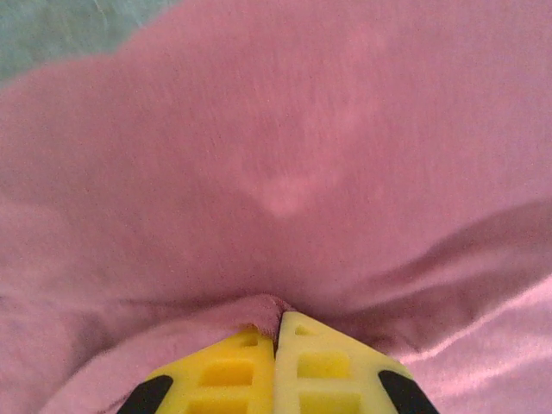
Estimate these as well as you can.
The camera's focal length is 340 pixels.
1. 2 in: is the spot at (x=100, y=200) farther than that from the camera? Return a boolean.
True
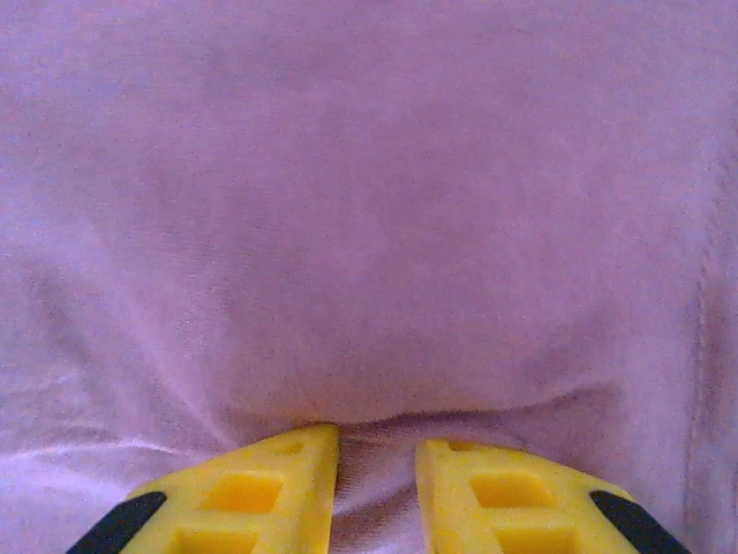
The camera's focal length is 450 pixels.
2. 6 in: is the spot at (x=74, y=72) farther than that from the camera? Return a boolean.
False
